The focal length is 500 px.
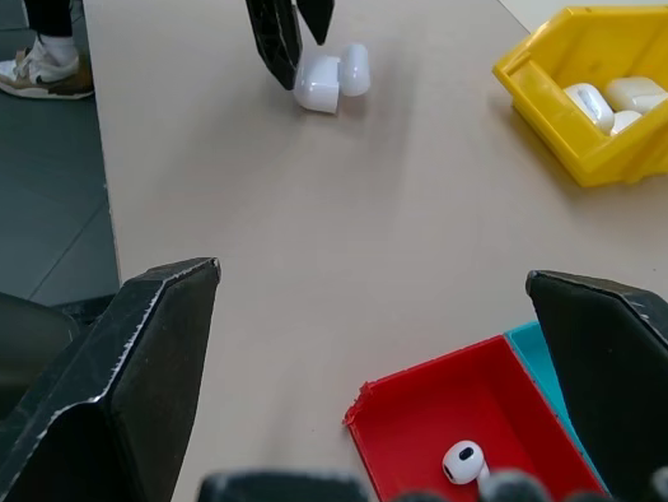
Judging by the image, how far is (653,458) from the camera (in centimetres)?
6.5

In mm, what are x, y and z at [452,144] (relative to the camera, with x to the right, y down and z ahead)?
(81, -73, 345)

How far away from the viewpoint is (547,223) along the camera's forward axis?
30.9 centimetres

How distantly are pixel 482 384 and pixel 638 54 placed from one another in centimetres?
32.1

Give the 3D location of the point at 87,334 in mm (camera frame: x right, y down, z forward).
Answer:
(-32, 11, 65)

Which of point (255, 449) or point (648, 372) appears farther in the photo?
point (255, 449)

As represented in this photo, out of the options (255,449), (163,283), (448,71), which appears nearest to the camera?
(163,283)

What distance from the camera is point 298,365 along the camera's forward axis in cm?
22.7

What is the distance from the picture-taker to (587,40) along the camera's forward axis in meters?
0.356

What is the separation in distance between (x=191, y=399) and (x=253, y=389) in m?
0.139

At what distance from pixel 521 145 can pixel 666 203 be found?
0.345ft

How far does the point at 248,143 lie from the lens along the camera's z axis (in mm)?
318

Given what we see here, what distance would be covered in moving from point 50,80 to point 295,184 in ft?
4.190

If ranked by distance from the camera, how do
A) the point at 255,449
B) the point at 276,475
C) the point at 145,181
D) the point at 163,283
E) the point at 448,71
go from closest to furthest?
the point at 276,475 → the point at 163,283 → the point at 255,449 → the point at 145,181 → the point at 448,71

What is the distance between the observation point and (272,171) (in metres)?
0.306

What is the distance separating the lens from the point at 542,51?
0.348 meters

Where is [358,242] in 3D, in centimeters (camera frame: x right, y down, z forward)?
(1.3, -0.5, 28.0)

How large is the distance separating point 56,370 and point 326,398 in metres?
0.169

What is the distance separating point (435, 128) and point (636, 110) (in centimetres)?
16.2

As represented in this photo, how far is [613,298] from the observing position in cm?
7.3

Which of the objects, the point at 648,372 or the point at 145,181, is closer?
the point at 648,372

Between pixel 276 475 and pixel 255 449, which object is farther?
pixel 255 449

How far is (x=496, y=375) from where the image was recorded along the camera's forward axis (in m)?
0.222
